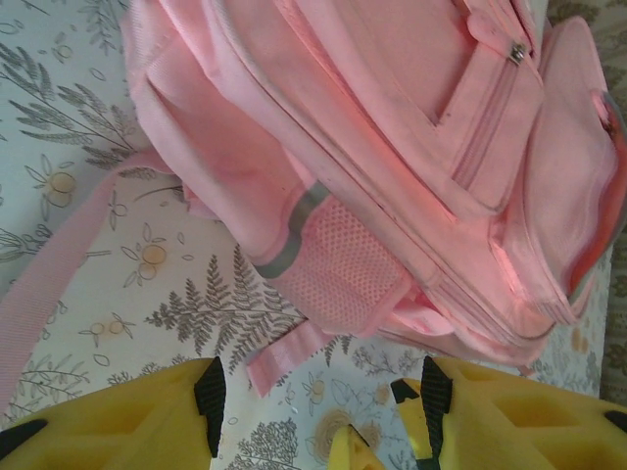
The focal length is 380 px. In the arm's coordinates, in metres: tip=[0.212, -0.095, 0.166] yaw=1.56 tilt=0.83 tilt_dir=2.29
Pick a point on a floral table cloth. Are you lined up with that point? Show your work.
Floral table cloth: at (164, 293)
Going straight down, the gripper lands at: (147, 312)
Gap right in the picture ≈ 0.009 m
Gap up in the picture ≈ 0.010 m
Picture right, in the arm's axes = (cos(yaw), sin(yaw)) = (cos(1.56), sin(1.56)) = (0.011, 1.000)
Picture up, in the arm's axes = (-sin(yaw), cos(yaw)) = (-1.000, 0.011)
Move = gap right × picture right + gap up × picture up = 0.009 × (0.011, 1.000) + 0.010 × (-1.000, 0.011) = (-0.010, 0.009) m
Target = tip + move = (0.212, -0.095) + (-0.010, 0.009) = (0.202, -0.086) m
Distance to move = √((-0.010)² + 0.009²) = 0.013 m
Lined up (within 0.02 m)? 0.013 < 0.02, so yes
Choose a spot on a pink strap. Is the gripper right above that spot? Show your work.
Pink strap: at (26, 305)
Going straight down, the gripper lands at: (147, 312)
Gap right in the picture ≈ -0.055 m
Gap up in the picture ≈ 0.008 m
Picture right, in the arm's axes = (cos(yaw), sin(yaw)) = (cos(1.56), sin(1.56)) = (0.011, 1.000)
Picture up, in the arm's axes = (-sin(yaw), cos(yaw)) = (-1.000, 0.011)
Move = gap right × picture right + gap up × picture up = -0.055 × (0.011, 1.000) + 0.008 × (-1.000, 0.011) = (-0.009, -0.055) m
Target = tip + move = (0.212, -0.095) + (-0.009, -0.055) = (0.203, -0.150) m
Distance to move = √((-0.009)² + (-0.055)²) = 0.056 m
Lined up (within 0.02 m)? 0.056 ≥ 0.02, so no
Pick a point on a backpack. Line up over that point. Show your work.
Backpack: at (409, 164)
Going straight down, the gripper lands at: (147, 312)
Gap right in the picture ≈ 0.076 m
Gap up in the picture ≈ 0.071 m
Picture right, in the arm's axes = (cos(yaw), sin(yaw)) = (cos(1.56), sin(1.56)) = (0.011, 1.000)
Picture up, in the arm's axes = (-sin(yaw), cos(yaw)) = (-1.000, 0.011)
Move = gap right × picture right + gap up × picture up = 0.076 × (0.011, 1.000) + 0.071 × (-1.000, 0.011) = (-0.070, 0.077) m
Target = tip + move = (0.212, -0.095) + (-0.070, 0.077) = (0.142, -0.018) m
Distance to move = √((-0.070)² + 0.077²) = 0.104 m
Lined up to begin with (within 0.02 m)? 0.104 ≥ 0.02, so no
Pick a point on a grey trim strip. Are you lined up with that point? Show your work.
Grey trim strip: at (316, 195)
Going straight down, the gripper lands at: (147, 312)
Gap right in the picture ≈ 0.049 m
Gap up in the picture ≈ 0.059 m
Picture right, in the arm's axes = (cos(yaw), sin(yaw)) = (cos(1.56), sin(1.56)) = (0.011, 1.000)
Picture up, in the arm's axes = (-sin(yaw), cos(yaw)) = (-1.000, 0.011)
Move = gap right × picture right + gap up × picture up = 0.049 × (0.011, 1.000) + 0.059 × (-1.000, 0.011) = (-0.058, 0.050) m
Target = tip + move = (0.212, -0.095) + (-0.058, 0.050) = (0.154, -0.045) m
Distance to move = √((-0.058)² + 0.050²) = 0.077 m
Lined up (within 0.02 m)? 0.077 ≥ 0.02, so no
